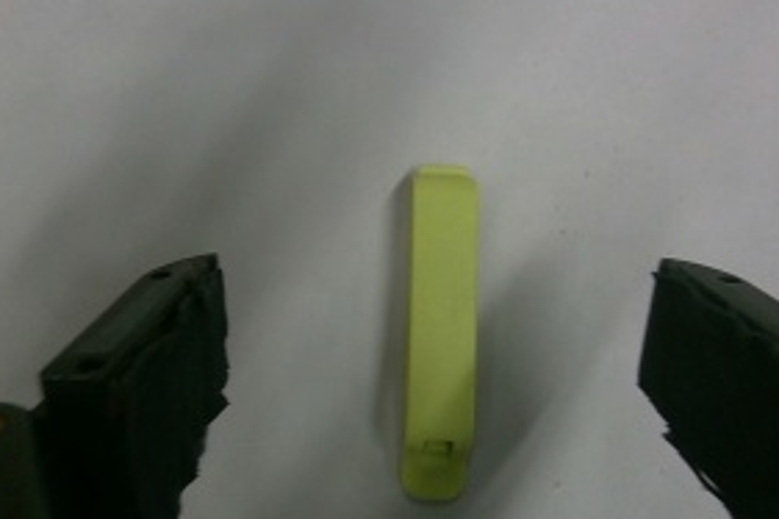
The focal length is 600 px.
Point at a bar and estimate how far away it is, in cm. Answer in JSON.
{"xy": [444, 339], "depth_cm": 11.9}
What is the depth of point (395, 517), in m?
0.13
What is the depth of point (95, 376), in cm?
6.4
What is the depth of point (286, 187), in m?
0.13
